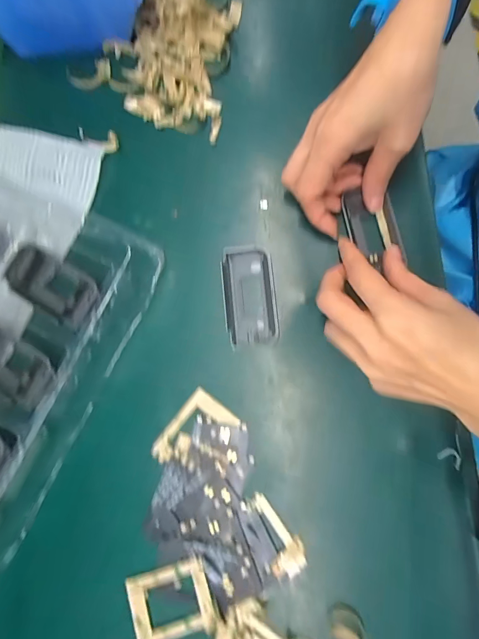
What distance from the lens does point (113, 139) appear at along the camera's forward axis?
294mm

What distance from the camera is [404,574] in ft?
0.796

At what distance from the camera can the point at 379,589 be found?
24.4cm

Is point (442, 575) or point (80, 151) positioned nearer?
point (442, 575)

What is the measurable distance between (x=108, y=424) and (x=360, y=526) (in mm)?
196

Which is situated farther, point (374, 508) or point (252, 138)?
point (252, 138)

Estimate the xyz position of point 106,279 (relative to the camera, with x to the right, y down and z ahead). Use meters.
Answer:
(-0.088, -0.031, 0.261)

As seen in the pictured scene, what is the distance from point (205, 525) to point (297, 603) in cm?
7.9

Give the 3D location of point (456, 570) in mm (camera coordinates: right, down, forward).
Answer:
(149, 167, 233)

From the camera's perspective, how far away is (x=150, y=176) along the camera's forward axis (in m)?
0.294

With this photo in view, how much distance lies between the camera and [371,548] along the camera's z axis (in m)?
0.249

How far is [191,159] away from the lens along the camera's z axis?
0.292 m

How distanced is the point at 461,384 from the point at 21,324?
0.294 metres

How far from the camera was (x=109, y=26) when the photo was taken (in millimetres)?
287

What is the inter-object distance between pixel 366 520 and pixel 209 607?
118 millimetres

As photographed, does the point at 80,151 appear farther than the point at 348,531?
Yes

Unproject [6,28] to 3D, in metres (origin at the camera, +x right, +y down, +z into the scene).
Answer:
(-0.182, -0.236, 0.291)

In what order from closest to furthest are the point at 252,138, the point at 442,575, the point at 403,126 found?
the point at 403,126, the point at 442,575, the point at 252,138

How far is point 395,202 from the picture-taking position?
0.854 feet

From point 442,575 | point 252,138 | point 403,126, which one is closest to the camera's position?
point 403,126

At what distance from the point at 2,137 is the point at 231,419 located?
297mm

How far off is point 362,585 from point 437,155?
0.485 m

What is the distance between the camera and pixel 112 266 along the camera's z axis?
25.2cm
